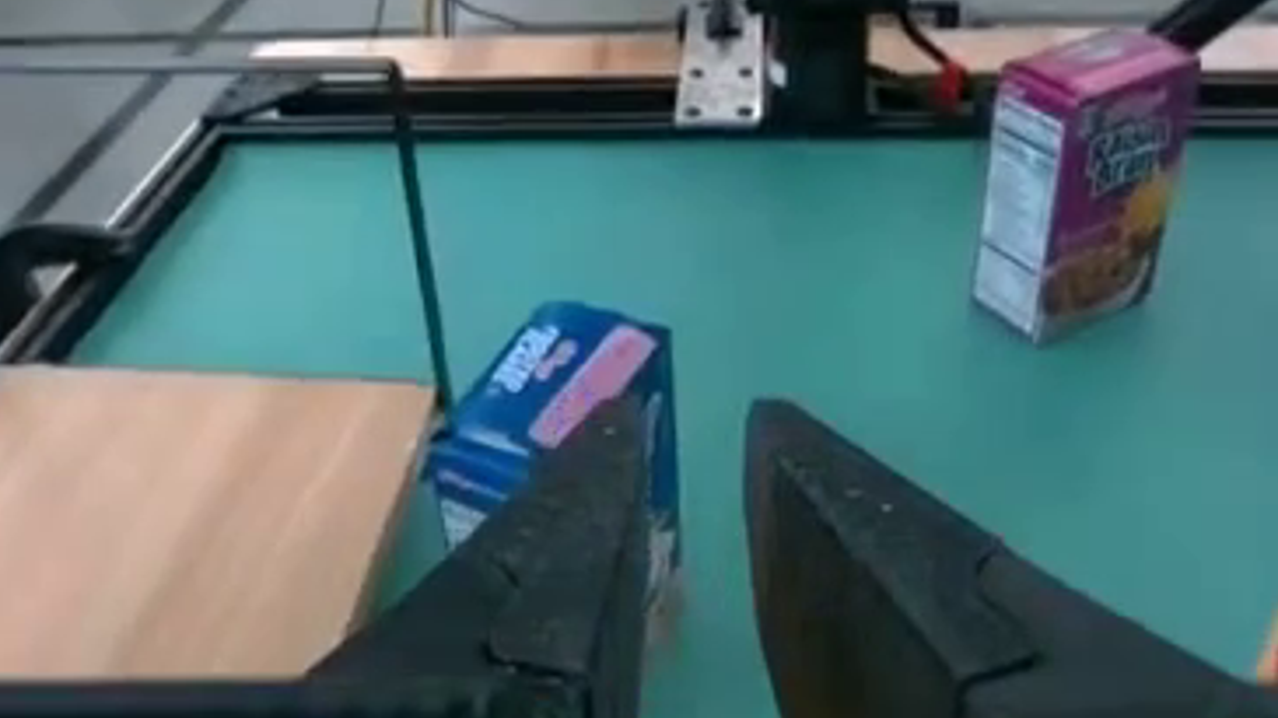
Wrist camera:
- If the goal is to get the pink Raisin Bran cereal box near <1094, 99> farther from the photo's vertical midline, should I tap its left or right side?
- Left
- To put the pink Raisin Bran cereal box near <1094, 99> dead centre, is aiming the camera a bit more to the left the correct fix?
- No
